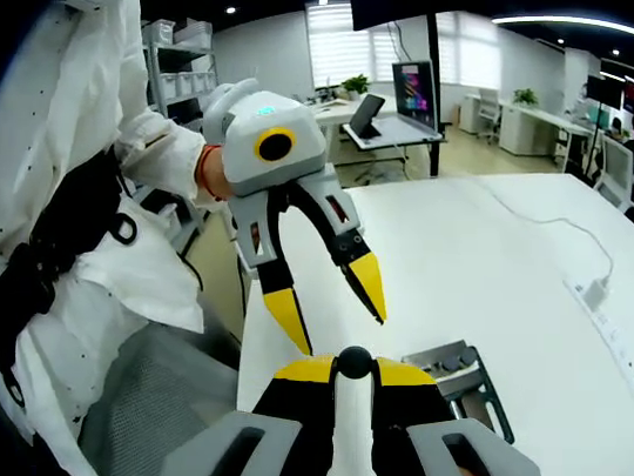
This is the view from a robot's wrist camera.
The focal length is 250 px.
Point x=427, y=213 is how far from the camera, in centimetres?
52.0
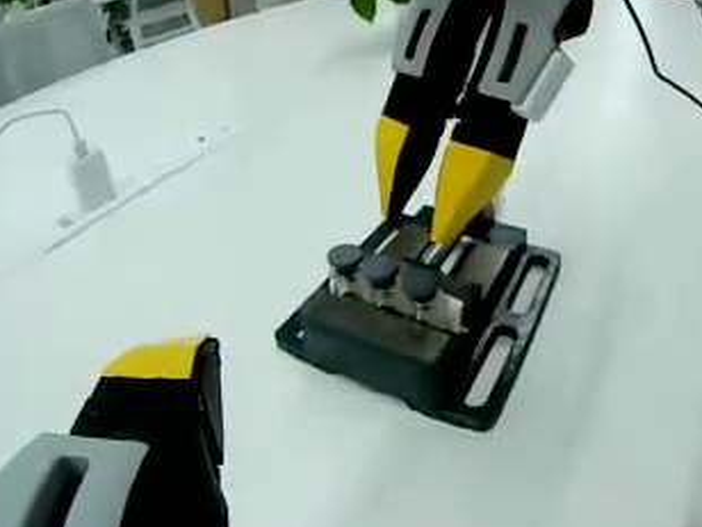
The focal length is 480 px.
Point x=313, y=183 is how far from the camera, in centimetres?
47.4
